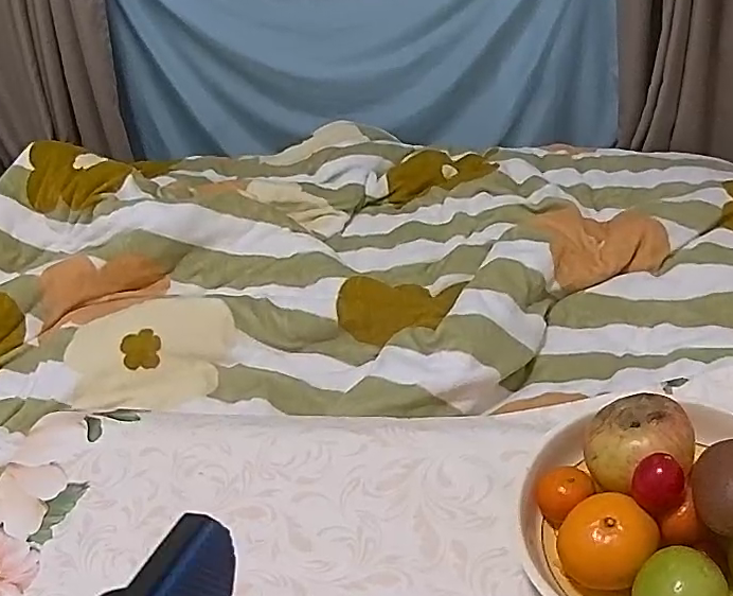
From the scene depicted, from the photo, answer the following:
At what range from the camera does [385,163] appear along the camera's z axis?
1.306 metres

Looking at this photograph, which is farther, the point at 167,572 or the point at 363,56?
the point at 363,56

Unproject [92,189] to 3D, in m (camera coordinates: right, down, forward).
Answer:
(-0.531, -0.208, 1.160)

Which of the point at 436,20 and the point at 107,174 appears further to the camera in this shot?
the point at 436,20

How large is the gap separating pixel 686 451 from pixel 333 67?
143.3 centimetres

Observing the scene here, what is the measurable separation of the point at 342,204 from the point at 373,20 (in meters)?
0.578

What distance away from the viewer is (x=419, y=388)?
707 millimetres

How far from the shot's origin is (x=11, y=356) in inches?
39.84

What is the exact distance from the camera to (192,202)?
1.098 metres

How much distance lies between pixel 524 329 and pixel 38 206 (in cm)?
97.0

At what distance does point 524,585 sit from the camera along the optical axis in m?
0.354

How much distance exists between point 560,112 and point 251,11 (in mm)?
830

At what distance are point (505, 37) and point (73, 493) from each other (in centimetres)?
138.4

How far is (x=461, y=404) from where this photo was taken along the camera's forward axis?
71.2cm

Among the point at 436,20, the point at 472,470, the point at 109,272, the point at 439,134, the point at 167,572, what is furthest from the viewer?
the point at 439,134

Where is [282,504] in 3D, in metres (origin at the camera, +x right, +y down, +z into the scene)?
(-0.063, 0.142, 0.441)

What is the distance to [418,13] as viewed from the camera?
4.836 ft

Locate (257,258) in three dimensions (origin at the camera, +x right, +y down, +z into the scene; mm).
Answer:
(-179, -65, 1059)

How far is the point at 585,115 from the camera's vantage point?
1538mm

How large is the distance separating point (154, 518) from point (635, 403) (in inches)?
13.78

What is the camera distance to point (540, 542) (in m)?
0.365

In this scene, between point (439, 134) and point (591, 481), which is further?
point (439, 134)

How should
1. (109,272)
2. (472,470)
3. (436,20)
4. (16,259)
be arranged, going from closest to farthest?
(472,470) → (109,272) → (16,259) → (436,20)
